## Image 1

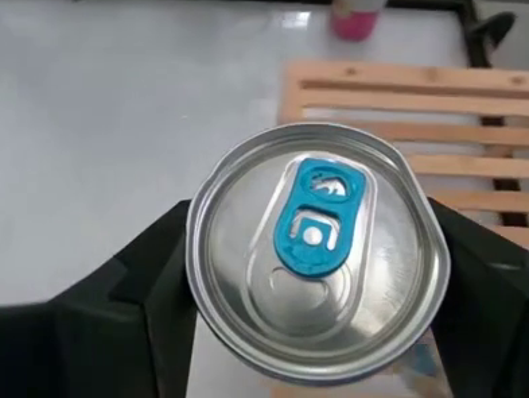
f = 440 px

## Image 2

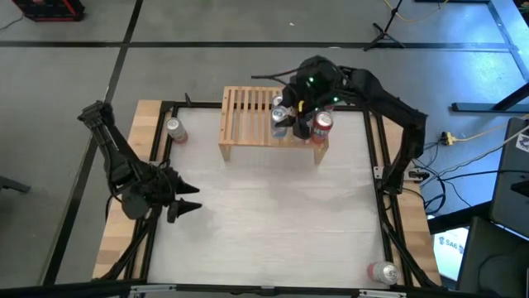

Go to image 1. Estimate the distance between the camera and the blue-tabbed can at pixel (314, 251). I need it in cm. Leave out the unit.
8.6
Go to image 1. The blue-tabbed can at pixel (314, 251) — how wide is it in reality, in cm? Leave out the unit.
5.0
